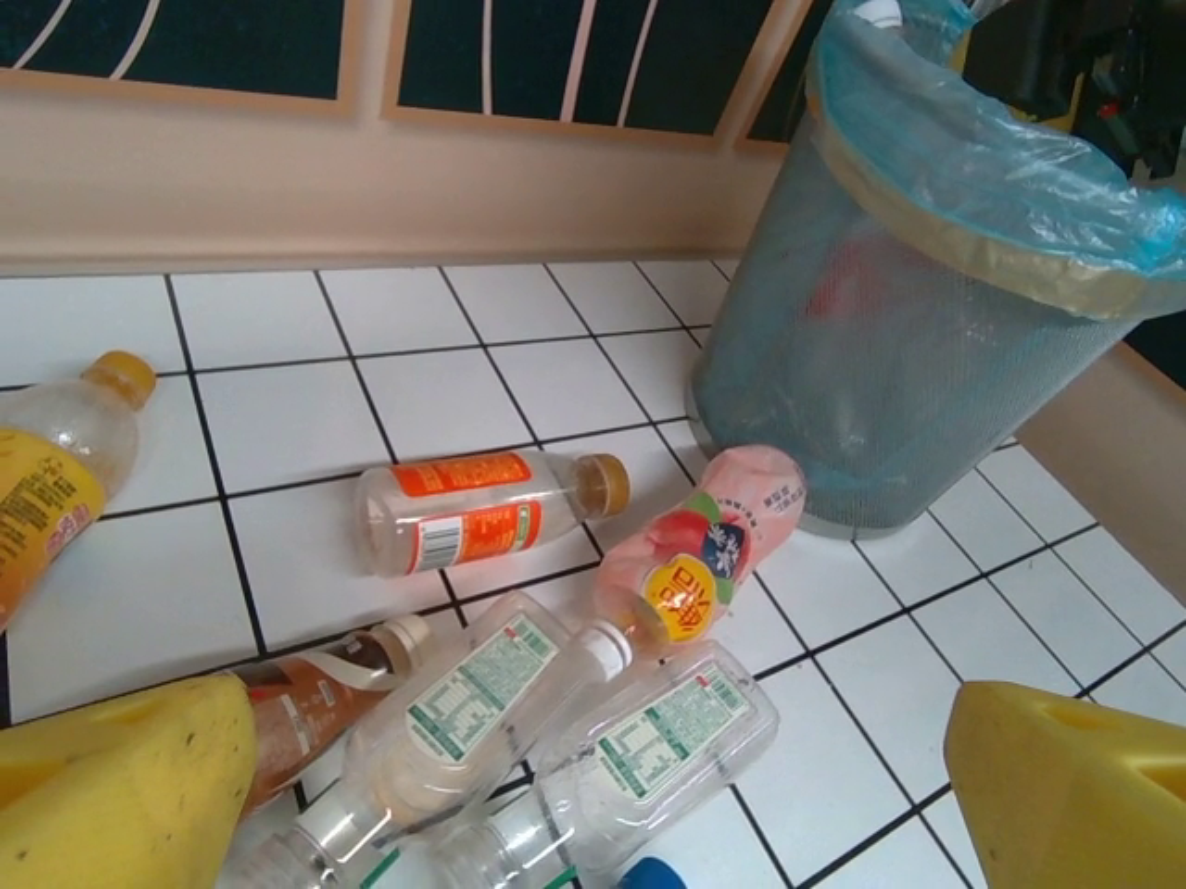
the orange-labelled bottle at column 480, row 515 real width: 2.2 inches.
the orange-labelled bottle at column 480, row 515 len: 6.3 inches.
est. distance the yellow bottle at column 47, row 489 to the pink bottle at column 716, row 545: 12.7 inches.
